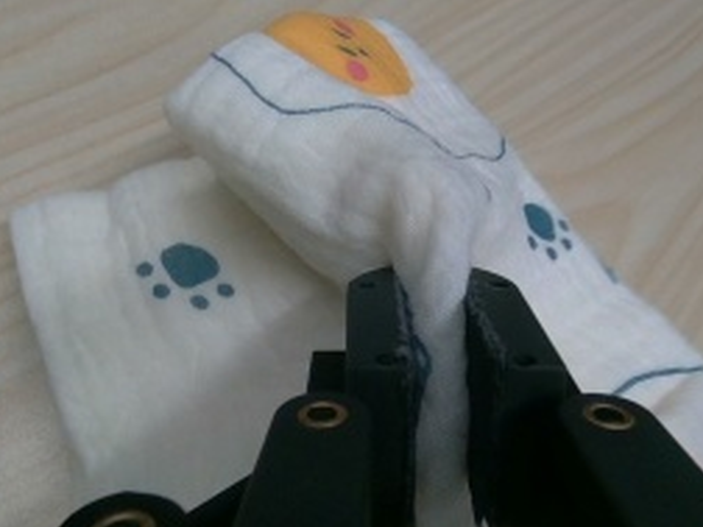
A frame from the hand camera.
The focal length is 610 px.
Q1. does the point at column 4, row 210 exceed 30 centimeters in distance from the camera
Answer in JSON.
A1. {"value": false}

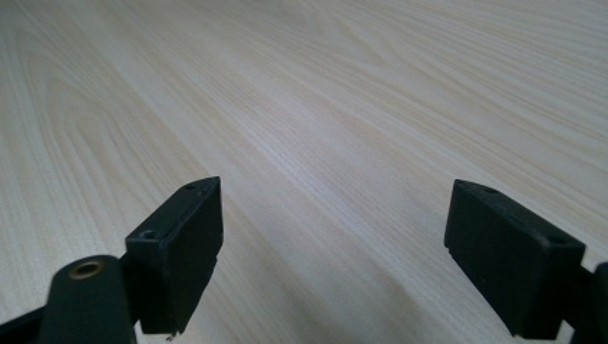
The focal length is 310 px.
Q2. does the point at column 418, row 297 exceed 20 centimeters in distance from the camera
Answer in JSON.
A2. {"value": false}

